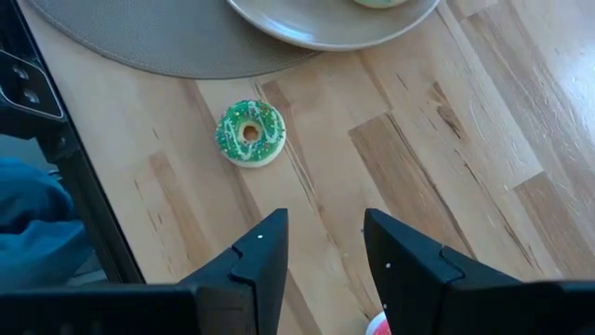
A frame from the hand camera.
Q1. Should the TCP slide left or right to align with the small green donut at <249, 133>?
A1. Looks like left.

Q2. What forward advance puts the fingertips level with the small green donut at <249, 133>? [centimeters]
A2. 12 cm or so.

